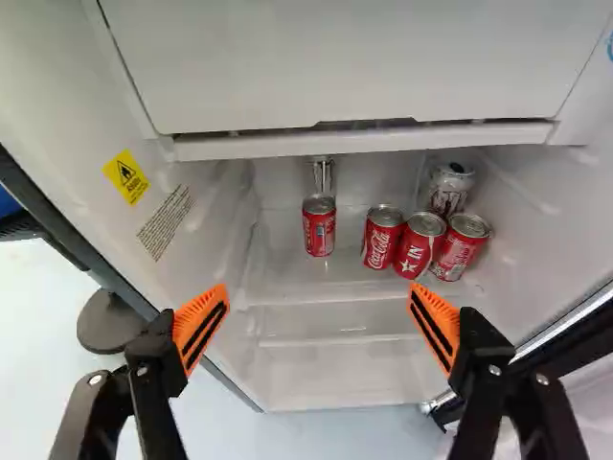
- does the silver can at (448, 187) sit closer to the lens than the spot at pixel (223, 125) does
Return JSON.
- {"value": false}
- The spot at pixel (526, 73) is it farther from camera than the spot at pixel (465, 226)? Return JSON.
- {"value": false}
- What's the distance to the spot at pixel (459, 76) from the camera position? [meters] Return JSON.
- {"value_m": 0.161}
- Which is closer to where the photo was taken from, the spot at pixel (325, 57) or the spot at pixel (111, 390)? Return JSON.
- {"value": "spot at pixel (111, 390)"}
